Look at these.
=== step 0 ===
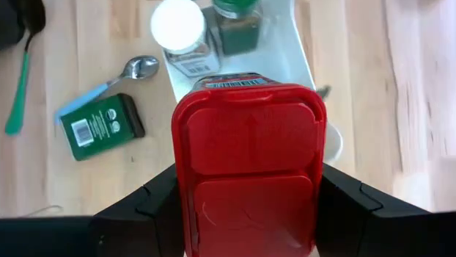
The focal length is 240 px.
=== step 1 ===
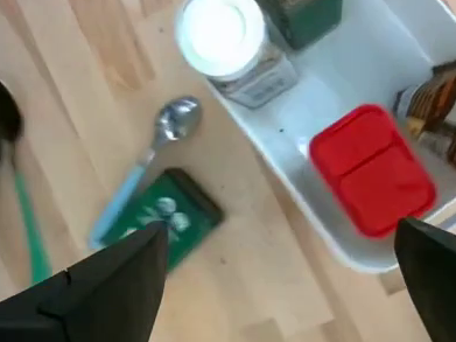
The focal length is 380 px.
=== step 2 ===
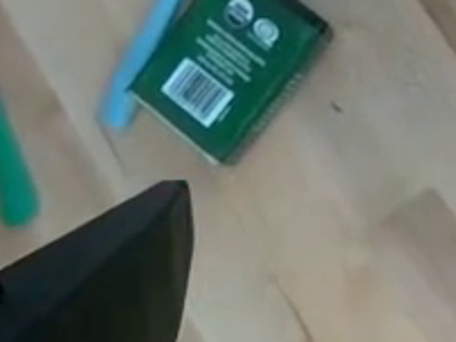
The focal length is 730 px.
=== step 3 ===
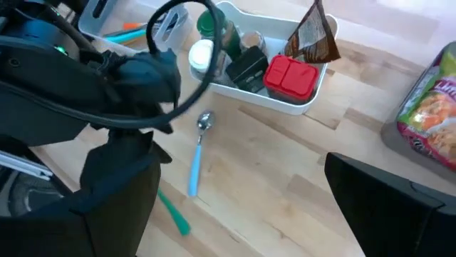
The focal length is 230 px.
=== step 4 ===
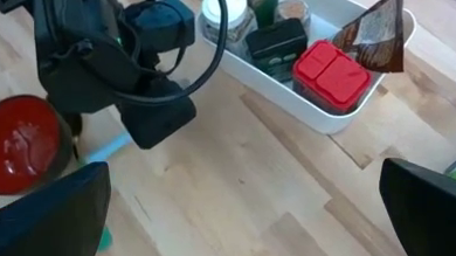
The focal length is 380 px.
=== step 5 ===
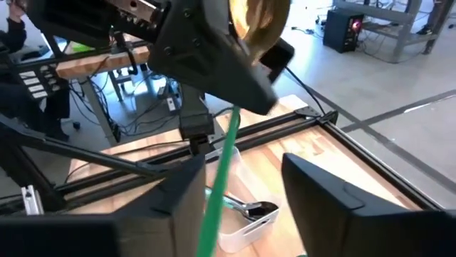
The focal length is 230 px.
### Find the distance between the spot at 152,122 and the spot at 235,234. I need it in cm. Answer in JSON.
{"estimate_cm": 187.0}

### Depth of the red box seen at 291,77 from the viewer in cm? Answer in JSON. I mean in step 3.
{"estimate_cm": 30.3}

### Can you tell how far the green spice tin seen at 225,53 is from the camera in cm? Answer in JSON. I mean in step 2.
{"estimate_cm": 33.3}

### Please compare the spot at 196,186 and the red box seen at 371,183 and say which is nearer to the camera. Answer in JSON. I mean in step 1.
{"estimate": "red box seen at 371,183"}

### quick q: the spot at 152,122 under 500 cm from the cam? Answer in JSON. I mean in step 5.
{"estimate": true}

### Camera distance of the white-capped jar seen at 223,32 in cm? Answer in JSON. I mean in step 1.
{"estimate_cm": 18.8}

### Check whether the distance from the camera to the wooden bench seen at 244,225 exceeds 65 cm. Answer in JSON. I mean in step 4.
{"estimate": false}

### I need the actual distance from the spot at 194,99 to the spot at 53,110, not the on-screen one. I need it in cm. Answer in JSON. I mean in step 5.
{"estimate_cm": 199.4}

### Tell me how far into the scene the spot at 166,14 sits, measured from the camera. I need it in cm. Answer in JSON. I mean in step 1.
{"estimate_cm": 31.5}

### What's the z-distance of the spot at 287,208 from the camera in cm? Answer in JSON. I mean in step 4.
{"estimate_cm": 40.7}

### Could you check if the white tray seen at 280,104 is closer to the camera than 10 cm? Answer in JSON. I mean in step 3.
{"estimate": false}

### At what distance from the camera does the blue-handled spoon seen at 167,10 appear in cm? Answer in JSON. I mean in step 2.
{"estimate_cm": 35.8}

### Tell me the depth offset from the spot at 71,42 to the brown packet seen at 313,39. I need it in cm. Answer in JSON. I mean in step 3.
{"estimate_cm": 14.1}

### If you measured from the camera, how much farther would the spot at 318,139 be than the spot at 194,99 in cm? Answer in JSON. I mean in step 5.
{"estimate_cm": 14.2}

